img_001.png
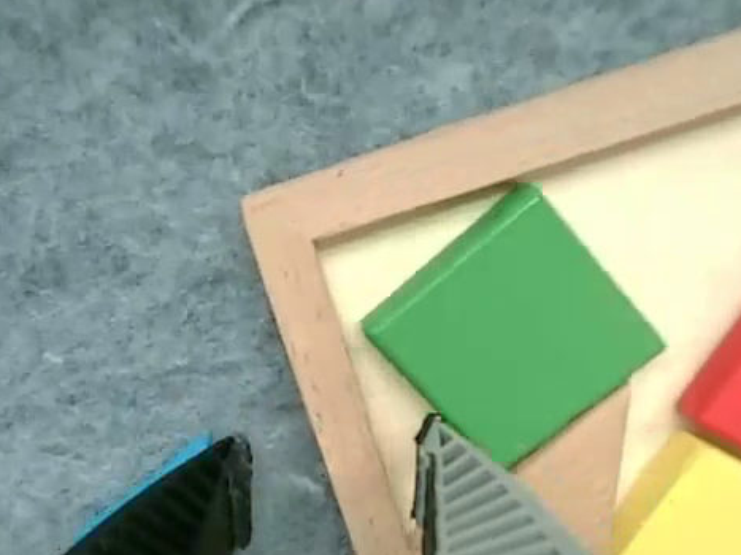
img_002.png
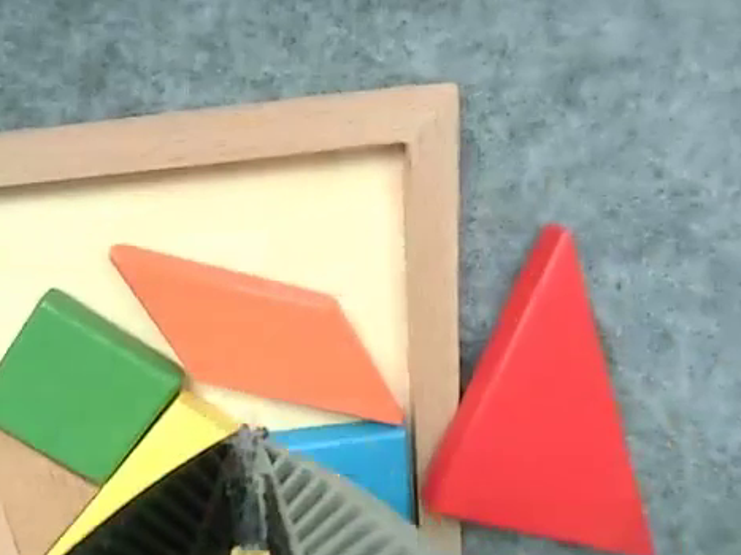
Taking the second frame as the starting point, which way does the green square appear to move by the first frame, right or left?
right

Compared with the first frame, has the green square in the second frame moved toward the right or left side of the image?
left

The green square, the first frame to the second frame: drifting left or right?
left

